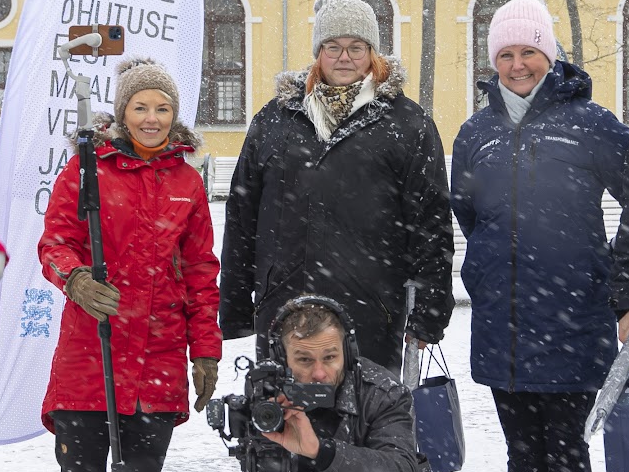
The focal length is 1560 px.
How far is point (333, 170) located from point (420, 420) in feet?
2.88

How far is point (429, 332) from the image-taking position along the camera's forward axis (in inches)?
202

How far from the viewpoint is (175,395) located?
196 inches

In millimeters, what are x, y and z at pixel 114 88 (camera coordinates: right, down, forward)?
(-698, -515, 5543)

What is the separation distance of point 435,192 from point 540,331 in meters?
0.58

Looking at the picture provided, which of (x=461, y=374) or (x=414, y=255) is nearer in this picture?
(x=414, y=255)

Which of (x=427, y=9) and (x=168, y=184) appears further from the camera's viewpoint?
(x=427, y=9)

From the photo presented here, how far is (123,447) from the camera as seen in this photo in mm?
4994

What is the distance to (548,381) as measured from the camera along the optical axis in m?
5.10

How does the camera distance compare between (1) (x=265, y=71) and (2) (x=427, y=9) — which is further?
(1) (x=265, y=71)

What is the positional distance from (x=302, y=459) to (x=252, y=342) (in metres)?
6.90

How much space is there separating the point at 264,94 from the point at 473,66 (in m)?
4.78

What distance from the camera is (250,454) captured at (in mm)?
4210

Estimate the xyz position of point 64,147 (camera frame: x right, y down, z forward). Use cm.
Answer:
(-88, -31, 558)

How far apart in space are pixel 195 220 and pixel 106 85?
92 centimetres

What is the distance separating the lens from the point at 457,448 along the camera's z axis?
16.8 feet

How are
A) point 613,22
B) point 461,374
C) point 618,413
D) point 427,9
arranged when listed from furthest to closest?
1. point 613,22
2. point 427,9
3. point 461,374
4. point 618,413

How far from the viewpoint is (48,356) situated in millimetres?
5588

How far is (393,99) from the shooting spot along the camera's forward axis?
5222mm

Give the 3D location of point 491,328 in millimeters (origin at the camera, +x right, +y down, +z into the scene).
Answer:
(595, 311, 5223)

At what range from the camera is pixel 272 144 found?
5.18 meters

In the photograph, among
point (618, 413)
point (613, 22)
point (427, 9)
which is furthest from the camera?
point (613, 22)

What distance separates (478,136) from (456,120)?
3035cm
